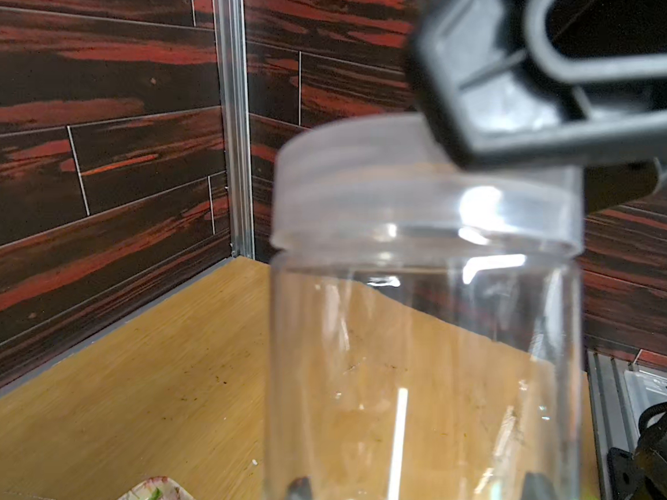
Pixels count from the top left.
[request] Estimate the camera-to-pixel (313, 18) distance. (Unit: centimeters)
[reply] 65.5 cm
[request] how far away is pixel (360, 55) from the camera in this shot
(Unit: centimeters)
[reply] 63.8 cm
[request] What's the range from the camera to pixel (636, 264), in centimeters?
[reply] 53.5 cm
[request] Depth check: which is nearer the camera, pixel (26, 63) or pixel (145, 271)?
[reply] Pixel (26, 63)
